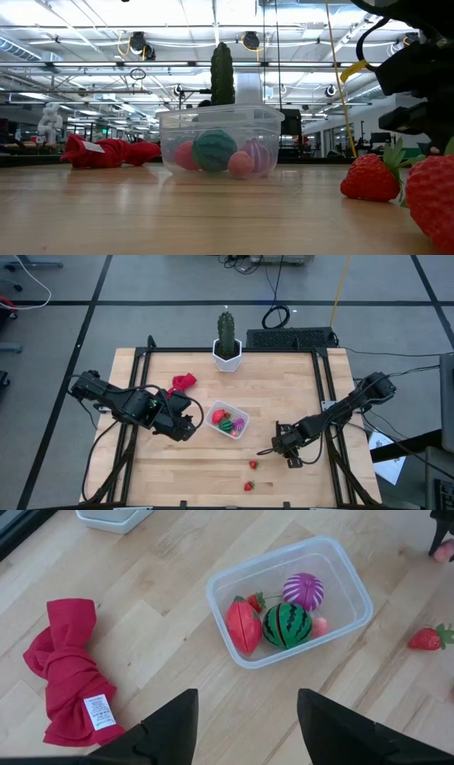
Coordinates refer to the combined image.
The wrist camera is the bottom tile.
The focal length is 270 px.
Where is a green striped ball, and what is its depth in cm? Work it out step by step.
Pixel: (286, 625)
Edges: (263, 625), (310, 625)
Span in the image = 310 - 263 = 47 px
True span ≈ 5.9 cm
Distance = focal length · true span / span in the image = 270 · 5.9 / 47 = 33.9 cm
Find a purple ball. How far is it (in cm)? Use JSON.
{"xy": [302, 590], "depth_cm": 35.2}
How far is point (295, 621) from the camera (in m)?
0.325
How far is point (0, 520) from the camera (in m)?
0.404
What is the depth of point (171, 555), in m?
0.411
